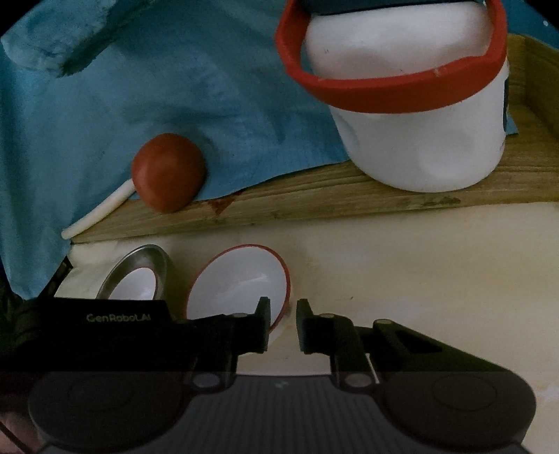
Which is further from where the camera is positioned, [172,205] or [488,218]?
[172,205]

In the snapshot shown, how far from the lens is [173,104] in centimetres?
17.7

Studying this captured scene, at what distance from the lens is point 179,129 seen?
7.73 inches

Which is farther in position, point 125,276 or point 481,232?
point 125,276

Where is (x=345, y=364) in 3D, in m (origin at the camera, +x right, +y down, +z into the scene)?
(0.017, 0.034, 0.062)

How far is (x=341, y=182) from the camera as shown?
15.9cm

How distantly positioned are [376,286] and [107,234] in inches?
12.08

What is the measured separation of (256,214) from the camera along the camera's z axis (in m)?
0.174

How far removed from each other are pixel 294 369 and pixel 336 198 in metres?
0.108

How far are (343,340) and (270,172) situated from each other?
134 mm

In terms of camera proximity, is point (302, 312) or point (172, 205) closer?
point (302, 312)

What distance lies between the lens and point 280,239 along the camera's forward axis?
0.203 metres

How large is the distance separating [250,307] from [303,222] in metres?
0.076

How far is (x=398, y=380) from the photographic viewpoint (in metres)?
0.050

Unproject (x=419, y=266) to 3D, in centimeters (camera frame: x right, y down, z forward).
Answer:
(8.4, 1.7, 14.2)

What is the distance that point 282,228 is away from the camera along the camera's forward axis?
205 mm

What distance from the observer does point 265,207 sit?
6.77 inches
